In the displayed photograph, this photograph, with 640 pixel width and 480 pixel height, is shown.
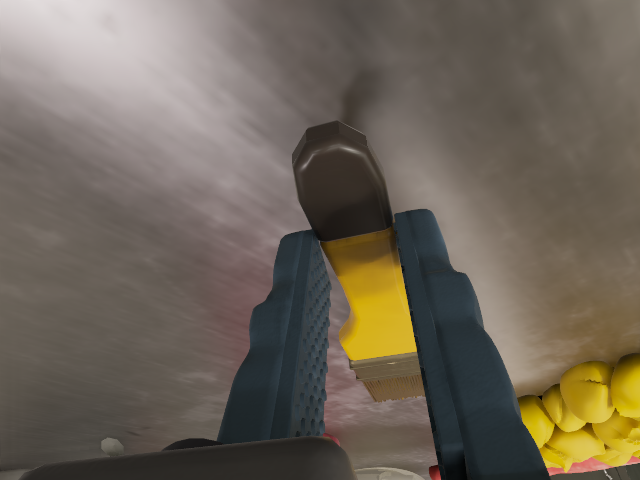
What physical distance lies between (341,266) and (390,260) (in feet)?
0.05

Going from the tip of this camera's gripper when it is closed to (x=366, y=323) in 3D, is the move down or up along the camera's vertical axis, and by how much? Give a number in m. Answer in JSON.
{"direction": "down", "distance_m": 0.028}

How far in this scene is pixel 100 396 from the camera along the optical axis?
0.29 metres

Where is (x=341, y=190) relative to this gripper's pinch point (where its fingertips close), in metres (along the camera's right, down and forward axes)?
(0.004, -0.018, -0.028)

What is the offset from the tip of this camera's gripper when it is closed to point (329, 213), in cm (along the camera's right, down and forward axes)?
(0.1, -1.2, -2.1)

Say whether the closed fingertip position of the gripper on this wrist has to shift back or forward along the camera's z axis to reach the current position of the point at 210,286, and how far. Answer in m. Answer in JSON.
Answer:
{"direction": "forward", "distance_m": 0.055}

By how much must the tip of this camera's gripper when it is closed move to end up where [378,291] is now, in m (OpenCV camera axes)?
(0.019, 0.013, 0.014)

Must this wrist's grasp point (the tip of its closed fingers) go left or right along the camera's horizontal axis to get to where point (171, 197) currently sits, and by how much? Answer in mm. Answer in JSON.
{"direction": "left", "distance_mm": 52}

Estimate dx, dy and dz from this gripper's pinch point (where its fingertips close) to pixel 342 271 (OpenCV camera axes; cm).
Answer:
(0.6, 0.5, 0.2)

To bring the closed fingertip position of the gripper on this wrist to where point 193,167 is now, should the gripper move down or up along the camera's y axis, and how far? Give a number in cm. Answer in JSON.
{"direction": "up", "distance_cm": 2.8}

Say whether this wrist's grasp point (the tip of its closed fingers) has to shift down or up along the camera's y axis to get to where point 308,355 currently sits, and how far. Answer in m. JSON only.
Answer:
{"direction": "down", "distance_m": 0.020}

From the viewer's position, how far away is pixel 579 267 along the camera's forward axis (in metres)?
0.20

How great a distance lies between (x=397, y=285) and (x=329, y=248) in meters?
0.03

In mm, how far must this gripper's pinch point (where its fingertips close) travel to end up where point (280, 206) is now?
28

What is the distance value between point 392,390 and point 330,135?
0.18 meters

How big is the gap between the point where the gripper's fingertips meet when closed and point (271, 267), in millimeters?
52

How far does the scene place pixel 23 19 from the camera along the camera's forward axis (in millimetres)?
98

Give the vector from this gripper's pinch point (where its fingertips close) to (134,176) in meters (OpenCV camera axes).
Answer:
(-0.061, -0.025, 0.001)

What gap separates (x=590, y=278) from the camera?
0.21 meters

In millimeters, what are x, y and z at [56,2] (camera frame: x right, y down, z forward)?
(-59, -53, 95)
